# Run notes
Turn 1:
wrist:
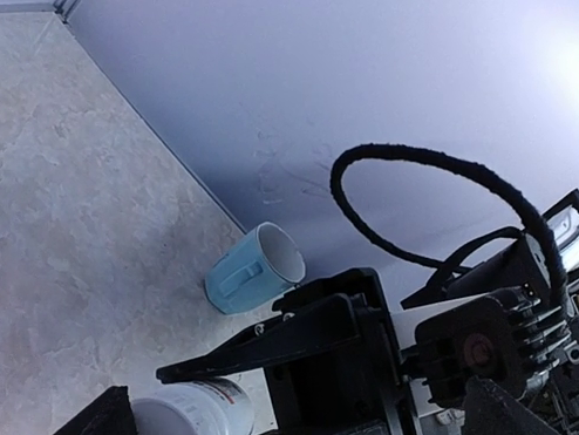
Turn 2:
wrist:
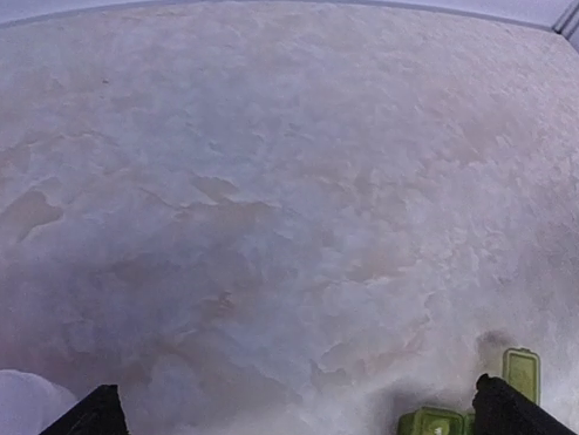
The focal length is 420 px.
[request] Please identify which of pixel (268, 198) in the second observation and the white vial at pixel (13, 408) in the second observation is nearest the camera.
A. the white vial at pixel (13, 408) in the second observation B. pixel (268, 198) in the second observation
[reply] A
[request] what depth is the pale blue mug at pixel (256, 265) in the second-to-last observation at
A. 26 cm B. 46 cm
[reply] B
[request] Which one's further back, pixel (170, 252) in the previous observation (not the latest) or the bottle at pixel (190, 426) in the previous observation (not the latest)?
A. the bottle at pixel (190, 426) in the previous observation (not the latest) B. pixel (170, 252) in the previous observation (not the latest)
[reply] B
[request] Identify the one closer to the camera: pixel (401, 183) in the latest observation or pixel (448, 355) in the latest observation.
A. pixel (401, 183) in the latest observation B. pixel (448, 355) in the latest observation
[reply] B
